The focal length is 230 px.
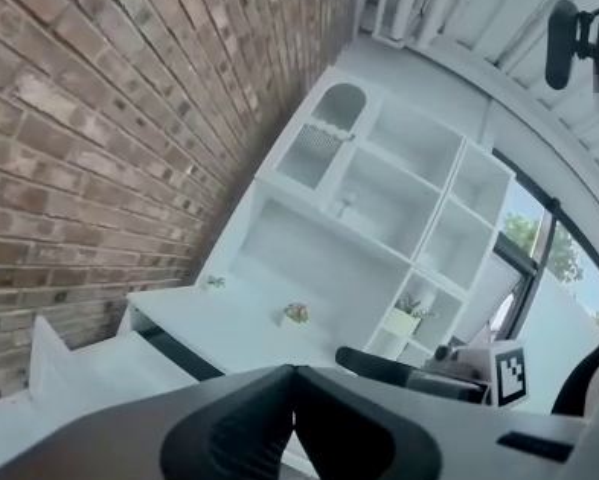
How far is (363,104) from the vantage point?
3.047 feet

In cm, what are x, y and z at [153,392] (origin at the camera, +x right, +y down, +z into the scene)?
(-39.3, 40.7, 47.6)

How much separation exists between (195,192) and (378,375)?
809 millimetres

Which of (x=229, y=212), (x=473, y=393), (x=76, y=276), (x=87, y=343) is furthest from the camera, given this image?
(x=229, y=212)

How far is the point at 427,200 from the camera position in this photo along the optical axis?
37.59 inches

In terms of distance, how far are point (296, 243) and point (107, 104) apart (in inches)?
35.93

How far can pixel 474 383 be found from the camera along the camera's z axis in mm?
160

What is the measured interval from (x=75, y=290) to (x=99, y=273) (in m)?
0.085

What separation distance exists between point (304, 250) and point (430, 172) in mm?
777

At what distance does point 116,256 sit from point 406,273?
3.217ft

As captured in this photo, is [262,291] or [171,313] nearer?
[171,313]

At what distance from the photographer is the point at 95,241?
471mm

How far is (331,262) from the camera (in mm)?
1105

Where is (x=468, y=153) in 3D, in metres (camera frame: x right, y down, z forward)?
(0.781, -0.412, 0.915)

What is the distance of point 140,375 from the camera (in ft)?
1.624

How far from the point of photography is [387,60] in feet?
4.373

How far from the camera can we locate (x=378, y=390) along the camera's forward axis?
7.8 centimetres

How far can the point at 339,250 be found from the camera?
111.0 cm

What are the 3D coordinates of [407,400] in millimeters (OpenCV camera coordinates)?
(41, 58, 69)

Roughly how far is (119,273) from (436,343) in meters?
1.169

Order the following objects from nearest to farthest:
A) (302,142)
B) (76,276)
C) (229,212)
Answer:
(76,276), (302,142), (229,212)

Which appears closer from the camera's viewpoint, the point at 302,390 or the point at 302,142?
the point at 302,390

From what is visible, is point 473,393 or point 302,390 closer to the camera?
point 302,390
